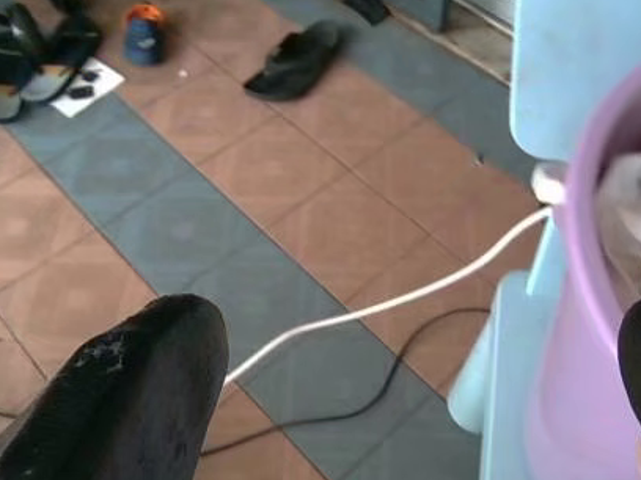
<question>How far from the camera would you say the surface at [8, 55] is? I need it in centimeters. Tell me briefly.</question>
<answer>The depth of the surface at [8, 55] is 123.6 centimeters.</answer>
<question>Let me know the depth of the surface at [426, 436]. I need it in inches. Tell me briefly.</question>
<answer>The distance between the lens and the surface at [426, 436] is 32.9 inches.</answer>
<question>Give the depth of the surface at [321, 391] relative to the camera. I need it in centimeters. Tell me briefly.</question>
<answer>Measured from the camera, the surface at [321, 391] is 88.3 centimeters away.</answer>
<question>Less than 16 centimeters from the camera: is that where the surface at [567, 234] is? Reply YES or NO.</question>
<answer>NO</answer>
